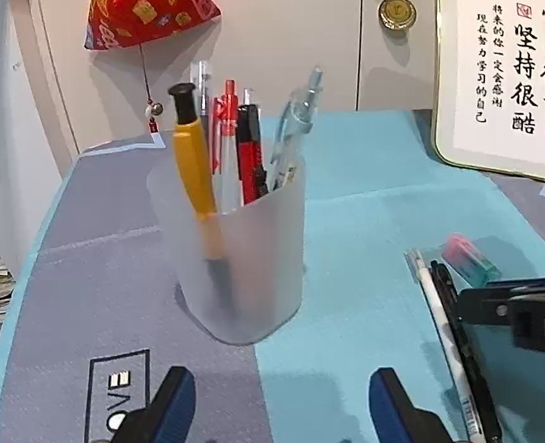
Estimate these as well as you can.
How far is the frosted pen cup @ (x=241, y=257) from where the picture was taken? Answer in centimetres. 17.6
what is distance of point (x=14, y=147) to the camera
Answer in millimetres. 570
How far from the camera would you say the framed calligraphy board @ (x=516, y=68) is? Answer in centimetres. 32.6
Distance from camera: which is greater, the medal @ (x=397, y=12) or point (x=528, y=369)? medal @ (x=397, y=12)
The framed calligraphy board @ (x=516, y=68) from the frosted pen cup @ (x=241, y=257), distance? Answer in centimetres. 35.6
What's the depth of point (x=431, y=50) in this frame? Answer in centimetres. 62.7
